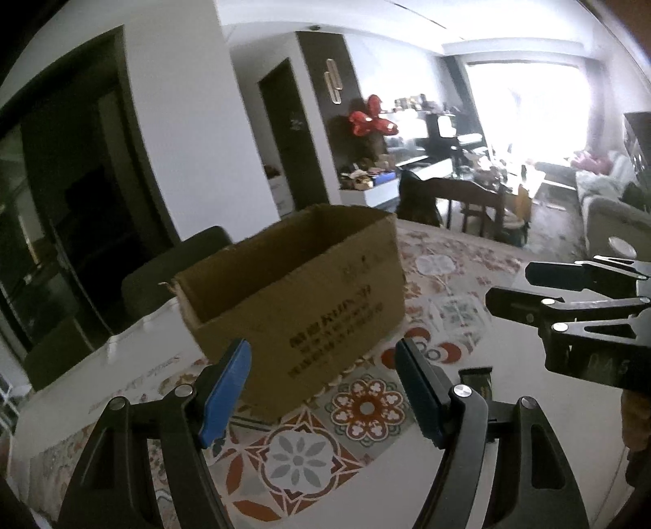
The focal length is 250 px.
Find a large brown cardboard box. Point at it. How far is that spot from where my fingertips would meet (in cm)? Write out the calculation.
Where the fingertips would meet: at (322, 341), depth ≈ 13.1 cm
Large brown cardboard box: at (313, 289), depth ≈ 21.0 cm
Forward = object depth − fingertip depth = 21.0 − 13.1 = 7.9 cm
Right of the fingertips ≈ -0.8 cm
Down from the fingertips ≈ -2.4 cm
Straight-line distance = √(forward² + right² + down²) = √(7.9² + (-0.8)² + (-2.4)²) = 8.3 cm
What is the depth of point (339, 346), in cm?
25.7
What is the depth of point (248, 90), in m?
2.826
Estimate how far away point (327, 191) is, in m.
2.840
